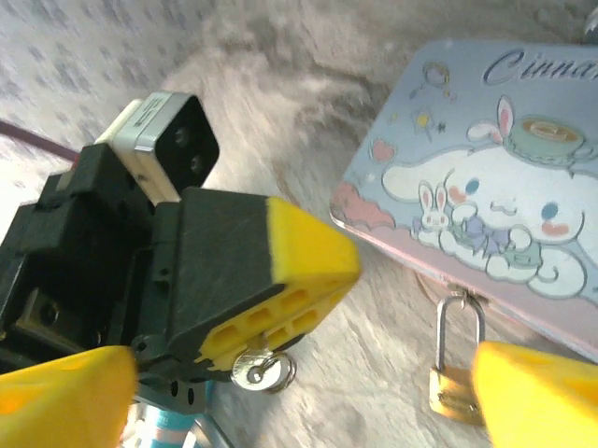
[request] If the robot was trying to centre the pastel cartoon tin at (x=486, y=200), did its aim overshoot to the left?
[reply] yes
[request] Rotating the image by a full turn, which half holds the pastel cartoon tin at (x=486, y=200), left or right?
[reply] right
